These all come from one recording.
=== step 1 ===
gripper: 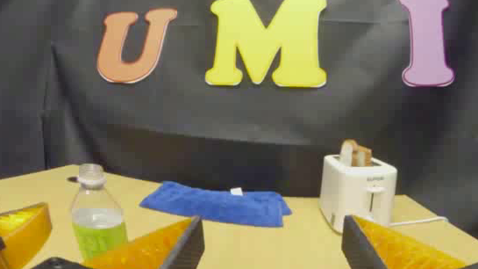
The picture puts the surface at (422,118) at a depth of 0.642 m.
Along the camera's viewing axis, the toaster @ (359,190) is 0.501 m out.
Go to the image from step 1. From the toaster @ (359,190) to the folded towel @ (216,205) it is 0.348 m.
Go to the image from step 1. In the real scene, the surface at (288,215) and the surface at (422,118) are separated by 0.462 m, point to point.
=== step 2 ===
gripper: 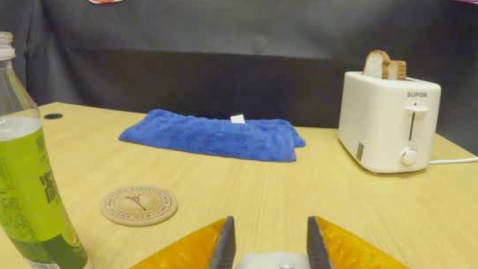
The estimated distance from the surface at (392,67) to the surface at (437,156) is 0.223 m.
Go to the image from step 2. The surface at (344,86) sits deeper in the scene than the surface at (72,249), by 0.378 m.
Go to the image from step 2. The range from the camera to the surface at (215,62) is 0.656 m.
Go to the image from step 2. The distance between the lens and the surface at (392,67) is 0.433 m.
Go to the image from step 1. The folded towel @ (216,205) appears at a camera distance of 0.682 m.
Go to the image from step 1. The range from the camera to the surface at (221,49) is 0.813 m.
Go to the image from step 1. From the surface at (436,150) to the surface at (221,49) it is 0.723 m.
